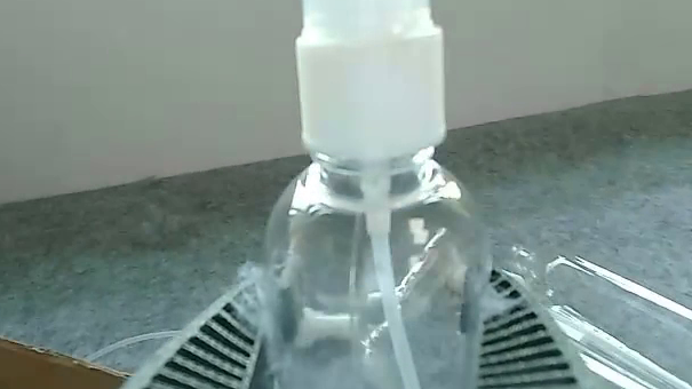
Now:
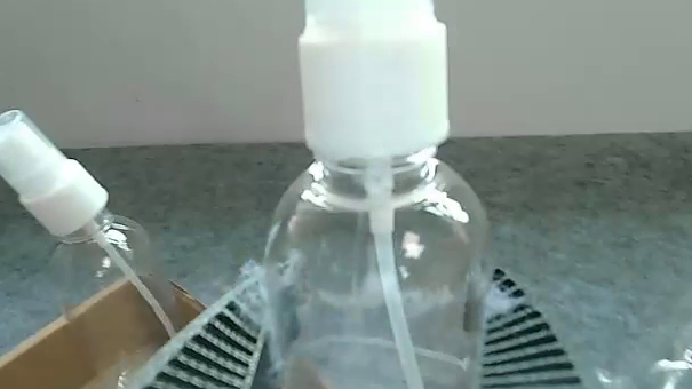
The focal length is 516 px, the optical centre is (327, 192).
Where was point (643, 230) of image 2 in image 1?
hidden
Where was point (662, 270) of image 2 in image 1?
hidden
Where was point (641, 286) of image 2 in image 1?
hidden
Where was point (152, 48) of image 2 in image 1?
out of view
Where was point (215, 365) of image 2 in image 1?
on the gripper
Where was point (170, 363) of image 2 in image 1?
on the gripper
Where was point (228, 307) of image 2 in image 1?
on the gripper
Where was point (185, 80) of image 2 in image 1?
out of view
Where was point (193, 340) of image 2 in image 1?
on the gripper
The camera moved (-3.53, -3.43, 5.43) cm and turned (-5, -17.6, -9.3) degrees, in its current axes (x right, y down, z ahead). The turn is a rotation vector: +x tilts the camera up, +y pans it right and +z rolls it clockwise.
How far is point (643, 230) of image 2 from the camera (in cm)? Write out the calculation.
Same point in image 1: hidden, so can't triangulate
Depth by eye: about 31.7 cm
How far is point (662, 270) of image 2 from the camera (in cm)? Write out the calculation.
Same point in image 1: hidden, so can't triangulate
Depth by eye: about 28.9 cm
